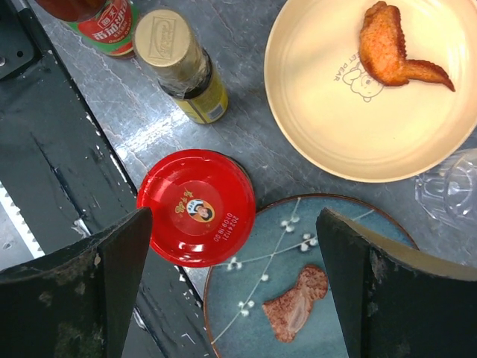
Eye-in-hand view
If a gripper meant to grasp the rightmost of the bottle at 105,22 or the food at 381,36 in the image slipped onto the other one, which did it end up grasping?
The bottle
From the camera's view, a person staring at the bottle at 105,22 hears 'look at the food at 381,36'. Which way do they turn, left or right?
Right
